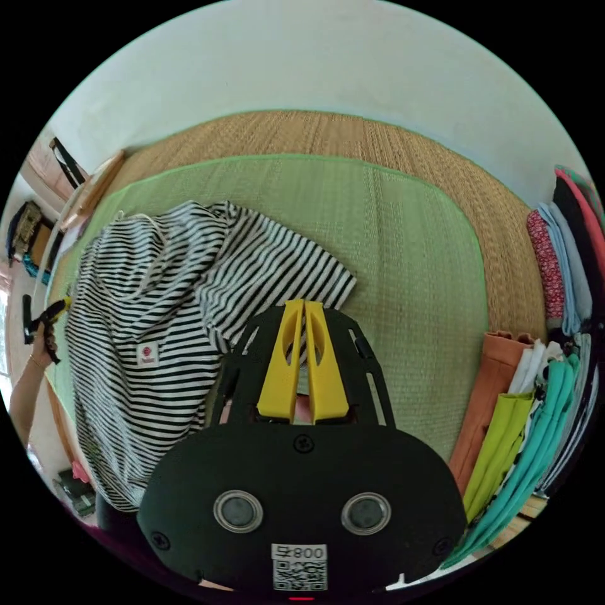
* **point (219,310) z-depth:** 21.9 cm.
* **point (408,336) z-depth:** 21.6 cm.
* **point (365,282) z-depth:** 23.2 cm.
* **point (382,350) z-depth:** 21.3 cm.
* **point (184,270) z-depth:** 23.8 cm.
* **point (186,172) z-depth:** 30.0 cm.
